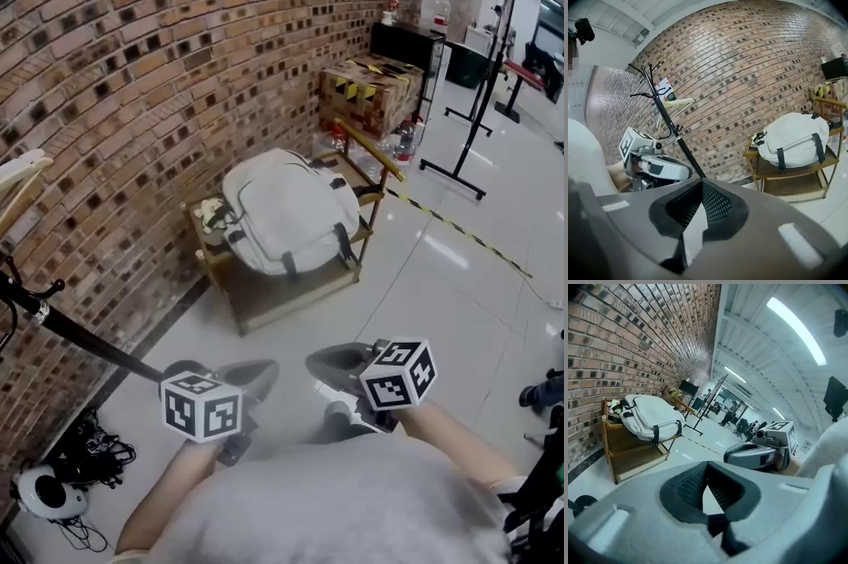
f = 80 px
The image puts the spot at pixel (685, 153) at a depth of 25.0 in.
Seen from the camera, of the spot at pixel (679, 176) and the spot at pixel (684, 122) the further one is the spot at pixel (684, 122).
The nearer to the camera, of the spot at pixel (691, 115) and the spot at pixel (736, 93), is the spot at pixel (736, 93).
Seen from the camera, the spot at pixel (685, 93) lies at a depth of 31.5 in.
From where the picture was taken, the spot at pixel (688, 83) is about 29.8 in away.
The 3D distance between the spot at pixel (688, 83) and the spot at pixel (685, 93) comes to 4.9 in.
